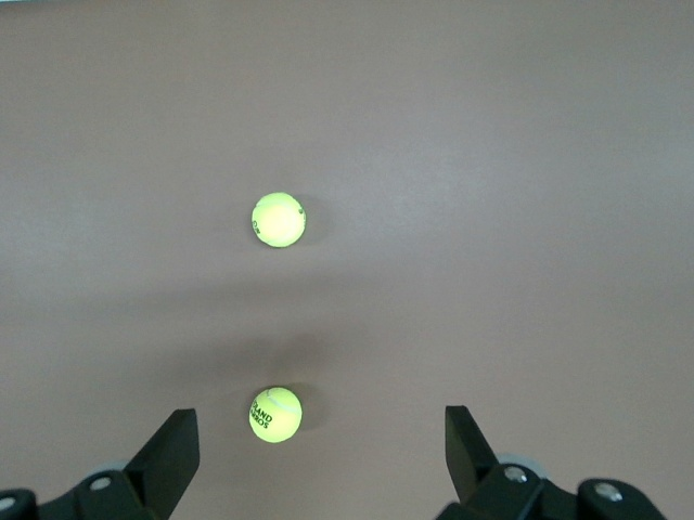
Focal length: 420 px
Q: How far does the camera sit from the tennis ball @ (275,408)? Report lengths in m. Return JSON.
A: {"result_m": 0.523}
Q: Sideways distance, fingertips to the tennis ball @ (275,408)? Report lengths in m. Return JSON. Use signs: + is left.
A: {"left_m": 0.078}
